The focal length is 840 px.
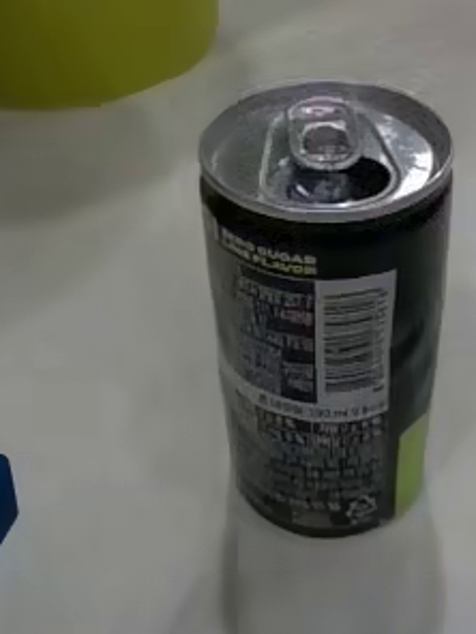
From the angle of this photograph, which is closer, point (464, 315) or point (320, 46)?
point (464, 315)

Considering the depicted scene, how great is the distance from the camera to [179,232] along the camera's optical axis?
321mm

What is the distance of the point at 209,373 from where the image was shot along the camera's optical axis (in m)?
0.266

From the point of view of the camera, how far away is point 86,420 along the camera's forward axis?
256 millimetres

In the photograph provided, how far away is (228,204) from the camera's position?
16.0cm

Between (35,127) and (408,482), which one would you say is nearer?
(408,482)

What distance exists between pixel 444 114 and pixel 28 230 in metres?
0.188

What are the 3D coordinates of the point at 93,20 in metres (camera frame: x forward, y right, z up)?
(0.373, -0.064, 0.132)

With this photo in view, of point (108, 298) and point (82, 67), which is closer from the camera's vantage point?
point (108, 298)

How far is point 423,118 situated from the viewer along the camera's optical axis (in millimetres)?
173

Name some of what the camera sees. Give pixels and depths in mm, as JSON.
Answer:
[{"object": "can", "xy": [322, 311], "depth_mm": 165}]

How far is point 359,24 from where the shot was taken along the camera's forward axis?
450 millimetres

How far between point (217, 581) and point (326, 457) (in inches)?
1.75

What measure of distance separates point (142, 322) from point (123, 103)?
0.155 meters

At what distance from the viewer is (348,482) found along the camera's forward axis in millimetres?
203

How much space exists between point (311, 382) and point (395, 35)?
0.315 m

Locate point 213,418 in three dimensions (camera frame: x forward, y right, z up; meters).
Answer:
(0.252, -0.007, -0.029)

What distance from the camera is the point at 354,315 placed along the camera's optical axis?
0.166m
